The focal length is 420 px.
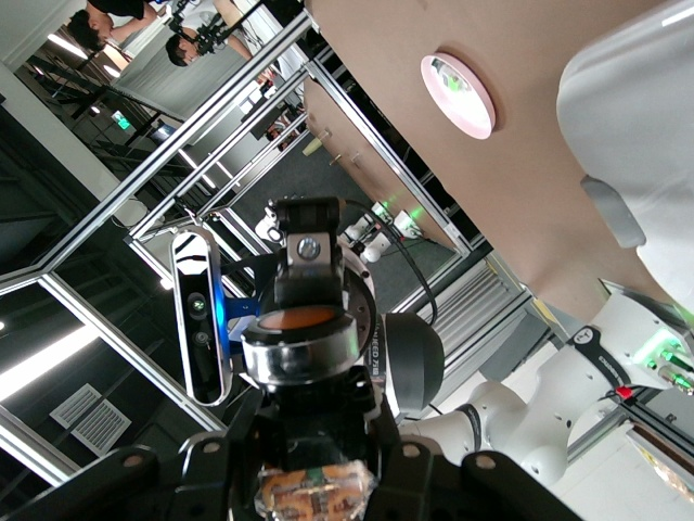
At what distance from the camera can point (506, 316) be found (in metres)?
1.55

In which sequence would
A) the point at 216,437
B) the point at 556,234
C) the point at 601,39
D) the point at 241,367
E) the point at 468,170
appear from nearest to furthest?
the point at 216,437, the point at 601,39, the point at 241,367, the point at 556,234, the point at 468,170

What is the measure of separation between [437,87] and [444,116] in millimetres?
140

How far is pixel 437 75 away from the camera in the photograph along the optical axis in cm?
76.8

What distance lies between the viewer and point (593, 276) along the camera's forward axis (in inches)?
35.13

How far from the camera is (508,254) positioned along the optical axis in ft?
4.43

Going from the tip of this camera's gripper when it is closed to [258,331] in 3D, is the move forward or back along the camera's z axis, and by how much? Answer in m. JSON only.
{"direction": "back", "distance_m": 0.023}

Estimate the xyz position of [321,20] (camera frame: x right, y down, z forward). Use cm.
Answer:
(-7.9, -67.8, 116.7)

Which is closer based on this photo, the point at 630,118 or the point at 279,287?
the point at 279,287

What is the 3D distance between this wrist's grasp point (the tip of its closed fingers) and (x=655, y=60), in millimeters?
223

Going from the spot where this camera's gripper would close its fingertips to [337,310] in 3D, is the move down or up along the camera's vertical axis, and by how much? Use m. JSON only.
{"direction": "up", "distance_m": 0.042}

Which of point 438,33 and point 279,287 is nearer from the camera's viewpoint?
point 279,287

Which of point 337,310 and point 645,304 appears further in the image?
point 645,304

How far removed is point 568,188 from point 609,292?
0.32 m

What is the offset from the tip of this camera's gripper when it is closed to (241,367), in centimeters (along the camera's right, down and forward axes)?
(-7.1, 1.9, 15.0)

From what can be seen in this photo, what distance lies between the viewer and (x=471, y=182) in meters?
1.12

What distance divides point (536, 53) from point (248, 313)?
18.60 inches

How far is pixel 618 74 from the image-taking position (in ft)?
0.73

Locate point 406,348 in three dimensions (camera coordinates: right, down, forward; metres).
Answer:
(0.043, 0.067, 0.325)

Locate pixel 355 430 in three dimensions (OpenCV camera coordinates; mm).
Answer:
(2, 52, 130)

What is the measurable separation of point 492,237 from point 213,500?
1367 millimetres

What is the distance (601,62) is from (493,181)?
0.78m

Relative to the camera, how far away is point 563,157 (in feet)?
2.11

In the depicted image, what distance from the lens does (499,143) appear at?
79.6 centimetres

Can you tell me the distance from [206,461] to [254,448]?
0.087 feet

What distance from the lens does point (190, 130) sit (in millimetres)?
1322

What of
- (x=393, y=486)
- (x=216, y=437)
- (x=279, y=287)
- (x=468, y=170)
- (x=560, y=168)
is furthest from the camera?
(x=468, y=170)
